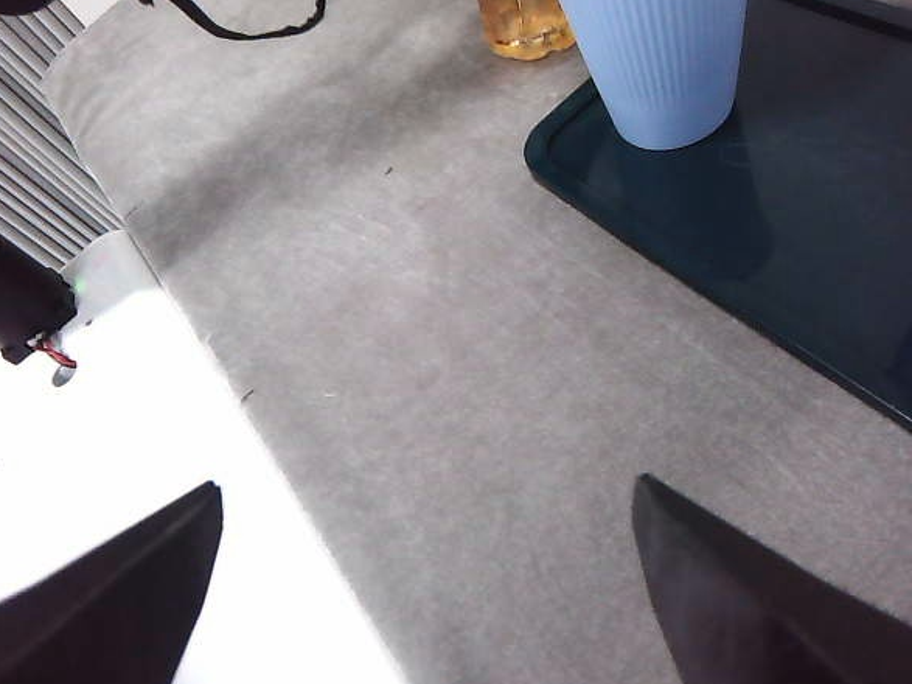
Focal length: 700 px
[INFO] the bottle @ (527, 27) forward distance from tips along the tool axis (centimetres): 33.6
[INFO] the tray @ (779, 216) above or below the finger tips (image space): above
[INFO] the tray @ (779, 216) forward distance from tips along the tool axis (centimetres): 19.3
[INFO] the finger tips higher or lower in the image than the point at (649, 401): lower
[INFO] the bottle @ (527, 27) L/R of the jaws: right
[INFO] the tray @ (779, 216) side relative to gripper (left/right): right
